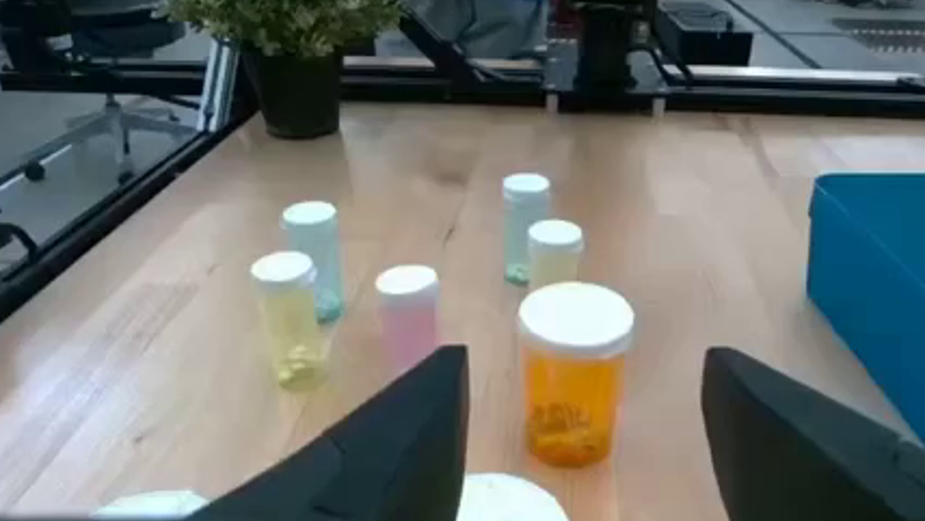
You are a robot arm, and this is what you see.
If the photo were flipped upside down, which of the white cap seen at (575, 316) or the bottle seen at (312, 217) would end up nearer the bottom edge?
The bottle

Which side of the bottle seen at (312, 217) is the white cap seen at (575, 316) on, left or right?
Right

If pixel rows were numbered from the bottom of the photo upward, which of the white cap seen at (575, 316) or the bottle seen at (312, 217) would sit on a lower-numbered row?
The white cap

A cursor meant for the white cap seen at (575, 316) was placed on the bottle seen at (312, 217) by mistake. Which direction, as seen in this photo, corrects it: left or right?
Right

